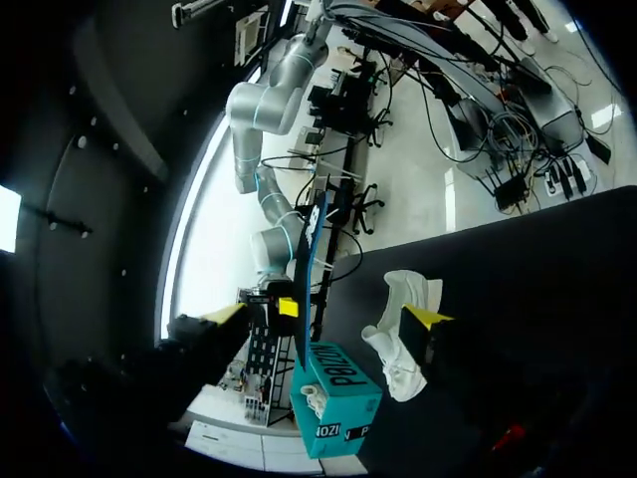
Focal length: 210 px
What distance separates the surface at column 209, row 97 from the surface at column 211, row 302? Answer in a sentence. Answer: It's about 3.96 m.
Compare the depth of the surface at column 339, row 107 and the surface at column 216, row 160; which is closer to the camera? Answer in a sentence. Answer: The surface at column 339, row 107 is nearer.
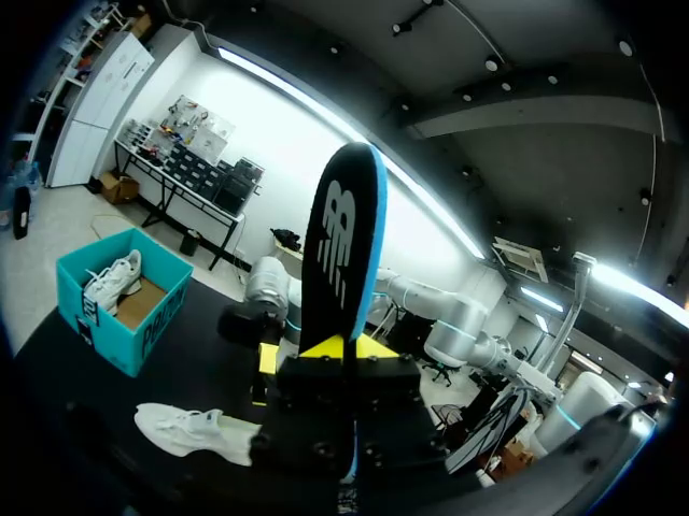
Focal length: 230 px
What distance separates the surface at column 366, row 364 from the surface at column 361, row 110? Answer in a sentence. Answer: It's about 3.53 m.
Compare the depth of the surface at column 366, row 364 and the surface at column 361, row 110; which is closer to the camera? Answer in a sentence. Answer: The surface at column 366, row 364 is nearer.
